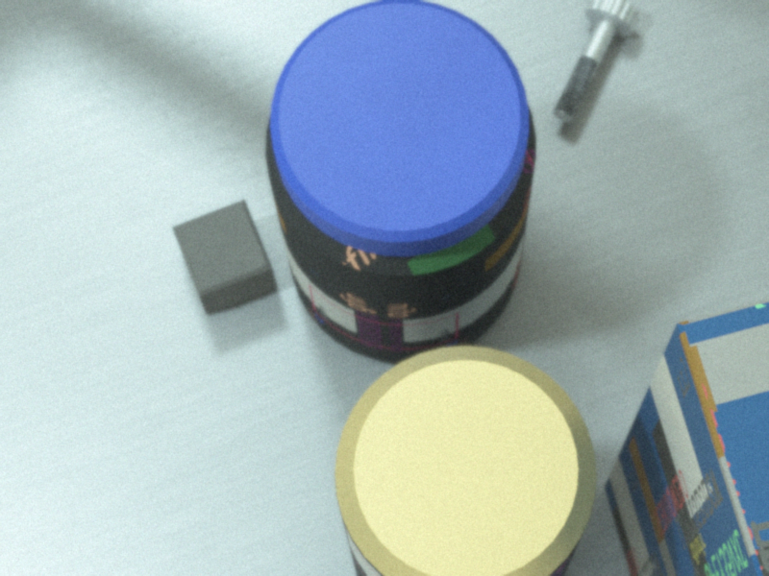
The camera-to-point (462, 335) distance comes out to 54.8 cm.
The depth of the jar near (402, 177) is 46.4 cm.
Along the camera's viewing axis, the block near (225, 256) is 55.5 cm out.
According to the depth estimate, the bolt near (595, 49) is 58.0 cm from the camera.
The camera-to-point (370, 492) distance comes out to 42.3 cm.
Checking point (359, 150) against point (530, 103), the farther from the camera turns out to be point (530, 103).
